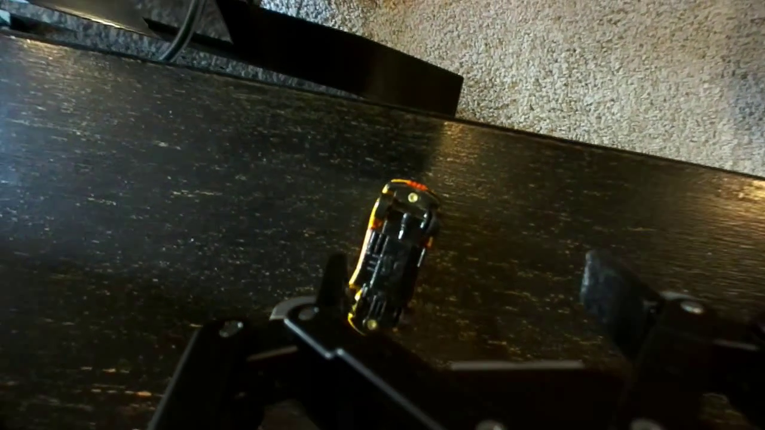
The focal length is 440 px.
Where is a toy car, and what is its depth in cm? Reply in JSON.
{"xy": [402, 229], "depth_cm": 19.9}
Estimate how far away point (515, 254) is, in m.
0.222
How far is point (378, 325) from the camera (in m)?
0.195
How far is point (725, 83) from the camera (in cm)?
72.7
